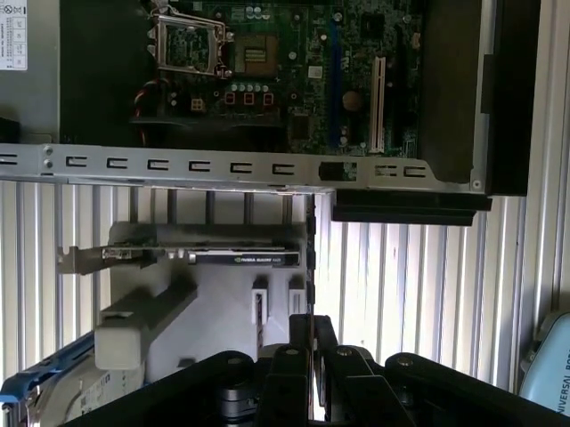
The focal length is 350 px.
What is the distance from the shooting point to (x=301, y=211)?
353 millimetres

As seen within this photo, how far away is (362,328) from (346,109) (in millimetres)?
220

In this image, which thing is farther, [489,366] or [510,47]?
[489,366]

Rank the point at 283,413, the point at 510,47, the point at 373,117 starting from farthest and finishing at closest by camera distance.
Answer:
1. the point at 373,117
2. the point at 510,47
3. the point at 283,413

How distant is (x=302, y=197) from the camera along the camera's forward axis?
1.150 ft

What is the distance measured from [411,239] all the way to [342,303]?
0.10 metres

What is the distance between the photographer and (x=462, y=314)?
362 mm

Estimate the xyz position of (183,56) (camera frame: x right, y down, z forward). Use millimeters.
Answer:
(-99, -155, 337)

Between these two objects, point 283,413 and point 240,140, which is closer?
point 283,413

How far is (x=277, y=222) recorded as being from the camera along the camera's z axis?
1.165 ft

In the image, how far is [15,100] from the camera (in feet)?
0.65

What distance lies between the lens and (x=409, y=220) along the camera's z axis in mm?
221

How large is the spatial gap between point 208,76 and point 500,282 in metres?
0.36

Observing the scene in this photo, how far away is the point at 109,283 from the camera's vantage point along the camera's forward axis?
1.169 ft

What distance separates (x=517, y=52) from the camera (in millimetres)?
182

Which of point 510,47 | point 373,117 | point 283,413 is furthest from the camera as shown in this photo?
point 373,117

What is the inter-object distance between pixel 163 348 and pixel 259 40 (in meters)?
0.32

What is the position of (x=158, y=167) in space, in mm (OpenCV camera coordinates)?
(-67, -26, 185)

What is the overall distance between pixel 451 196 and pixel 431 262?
17.5 centimetres

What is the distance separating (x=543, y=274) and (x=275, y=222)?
281 mm

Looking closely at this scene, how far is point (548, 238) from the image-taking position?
1.169 feet

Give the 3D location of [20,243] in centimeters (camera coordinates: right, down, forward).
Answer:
(-27.5, 2.7, 36.0)

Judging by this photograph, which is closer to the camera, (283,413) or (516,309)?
(283,413)
